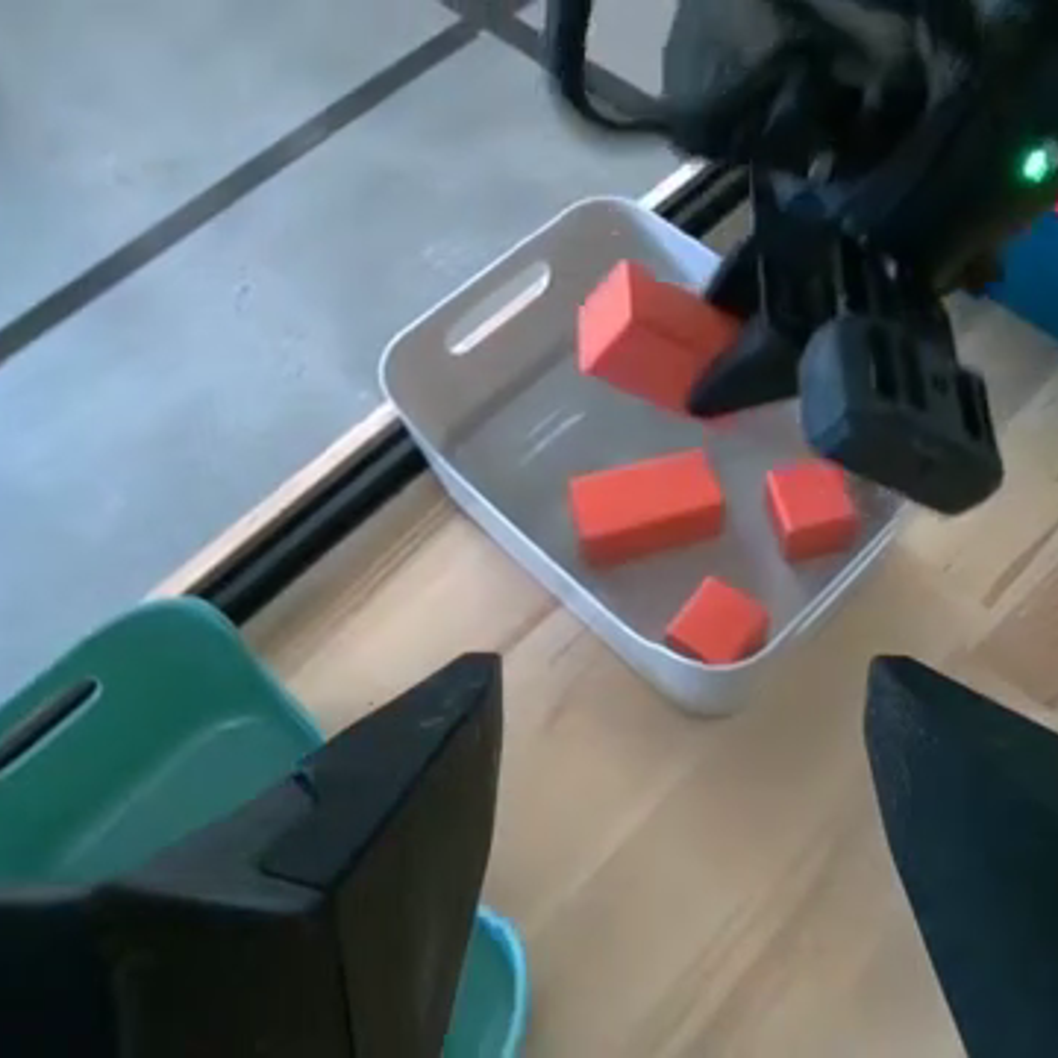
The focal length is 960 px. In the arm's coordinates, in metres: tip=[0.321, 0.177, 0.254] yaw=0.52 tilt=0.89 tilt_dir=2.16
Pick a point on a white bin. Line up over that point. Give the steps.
White bin: pixel (515, 442)
Spot straight below the gripper: (705, 969)
Offset right in the picture ≈ -0.077 m
Offset up in the picture ≈ 0.224 m
Picture right, in the arm's axes = (cos(yaw), sin(yaw)) = (cos(0.52), sin(0.52)) = (0.868, 0.497)
Picture up, in the arm's axes = (-sin(yaw), cos(yaw)) = (-0.497, 0.868)
Move = offset right * picture right + offset up * picture up = -0.077 * (0.868, 0.497) + 0.224 * (-0.497, 0.868) = (-0.178, 0.156) m
New position = tip + move = (0.321, 0.177) + (-0.178, 0.156) = (0.143, 0.333) m
Length of the move = sqrt((-0.178)^2 + 0.156^2) = 0.237 m
Already lined up (within 0.02 m)? 0.237 >= 0.02, so no
